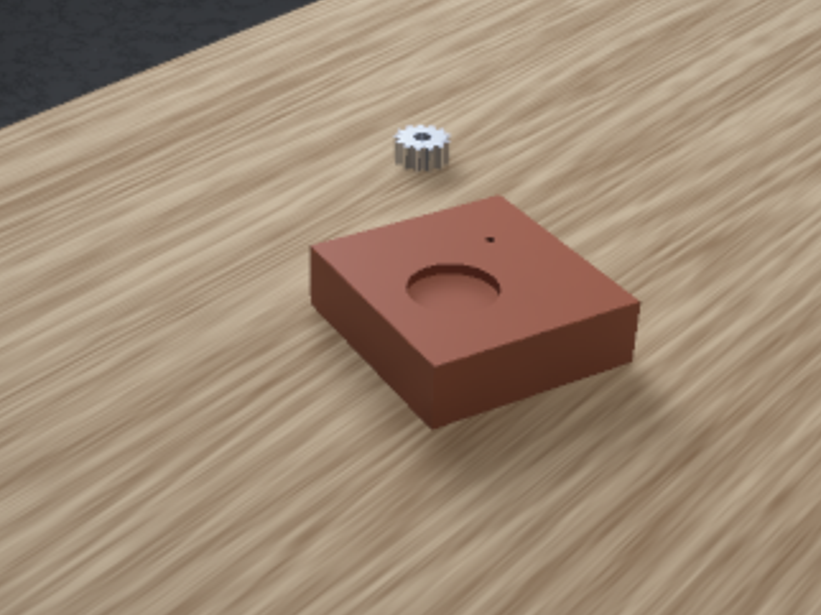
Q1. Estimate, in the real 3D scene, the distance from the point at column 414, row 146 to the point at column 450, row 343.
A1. Around 23.4 cm

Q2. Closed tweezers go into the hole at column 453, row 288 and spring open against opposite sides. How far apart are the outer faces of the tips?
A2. Around 4.4 cm

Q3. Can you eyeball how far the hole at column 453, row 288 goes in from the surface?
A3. Around 0.6 cm

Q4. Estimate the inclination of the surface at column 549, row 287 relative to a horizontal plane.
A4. Around 0 deg

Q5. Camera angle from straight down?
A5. Around 57 deg

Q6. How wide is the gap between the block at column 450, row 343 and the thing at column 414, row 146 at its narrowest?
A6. Around 9.6 cm

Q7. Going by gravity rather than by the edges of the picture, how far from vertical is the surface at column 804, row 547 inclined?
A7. Around 90 deg

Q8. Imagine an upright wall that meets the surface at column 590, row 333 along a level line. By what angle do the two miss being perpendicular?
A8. Around 89 deg

